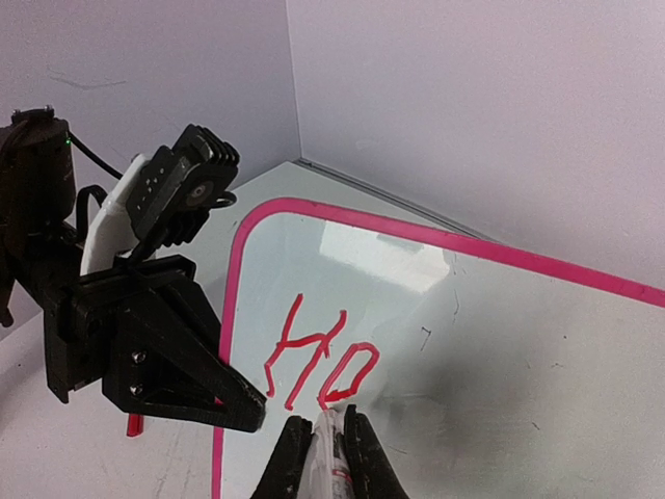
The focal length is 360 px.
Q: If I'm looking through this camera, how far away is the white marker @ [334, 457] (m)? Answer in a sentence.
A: From the lens, the white marker @ [334, 457] is about 0.075 m away.
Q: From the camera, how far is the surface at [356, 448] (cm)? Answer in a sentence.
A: From the viewpoint of this photo, the surface at [356, 448] is 7.5 cm away.
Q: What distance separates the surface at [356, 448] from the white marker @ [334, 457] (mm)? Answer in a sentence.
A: Measured point to point, the surface at [356, 448] and the white marker @ [334, 457] are 6 mm apart.
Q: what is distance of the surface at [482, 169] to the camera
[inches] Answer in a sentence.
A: The surface at [482, 169] sits 19.1 in from the camera.
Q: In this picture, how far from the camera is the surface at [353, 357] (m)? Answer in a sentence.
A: From the lens, the surface at [353, 357] is about 0.133 m away.
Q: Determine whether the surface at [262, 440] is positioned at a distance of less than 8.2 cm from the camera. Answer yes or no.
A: no
